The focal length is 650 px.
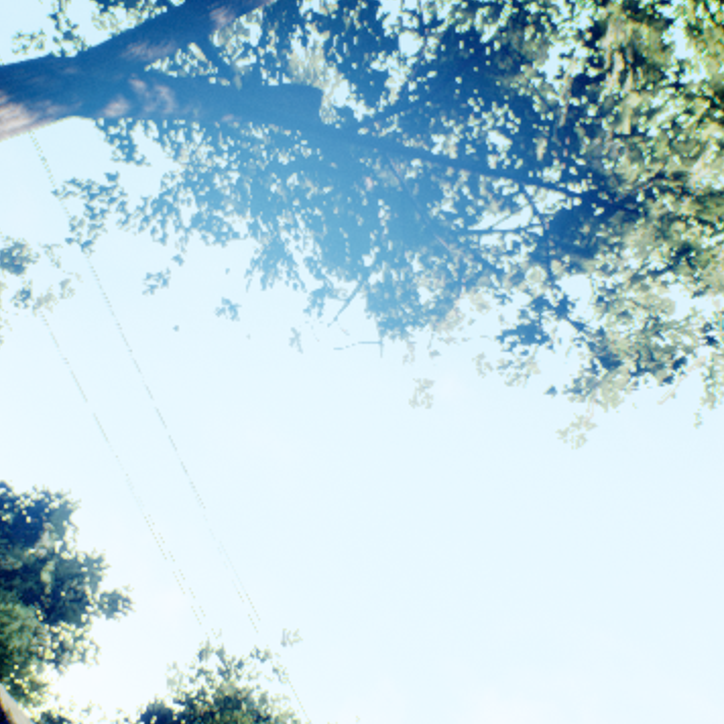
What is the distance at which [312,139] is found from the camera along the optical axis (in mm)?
8902

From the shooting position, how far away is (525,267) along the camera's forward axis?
11331 millimetres

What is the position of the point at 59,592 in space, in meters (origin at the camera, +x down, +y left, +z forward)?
(26.46, 34.93, 70.71)

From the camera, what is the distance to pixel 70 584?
72.3m

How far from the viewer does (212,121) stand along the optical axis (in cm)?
658

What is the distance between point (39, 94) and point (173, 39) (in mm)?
1279

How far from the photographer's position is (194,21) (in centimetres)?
525

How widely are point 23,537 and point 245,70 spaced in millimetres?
76602

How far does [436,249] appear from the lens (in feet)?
30.7

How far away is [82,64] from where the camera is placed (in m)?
4.77

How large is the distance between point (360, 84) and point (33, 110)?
19.9 ft

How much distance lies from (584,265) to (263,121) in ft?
17.3

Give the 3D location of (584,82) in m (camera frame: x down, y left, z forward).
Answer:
(-3.87, -2.99, 9.49)

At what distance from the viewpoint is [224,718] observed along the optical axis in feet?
148

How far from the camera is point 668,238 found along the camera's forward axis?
8884 millimetres

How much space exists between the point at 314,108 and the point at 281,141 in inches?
147

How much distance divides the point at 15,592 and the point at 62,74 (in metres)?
72.3

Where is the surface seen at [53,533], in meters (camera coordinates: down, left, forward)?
(19.60, 35.48, 70.36)
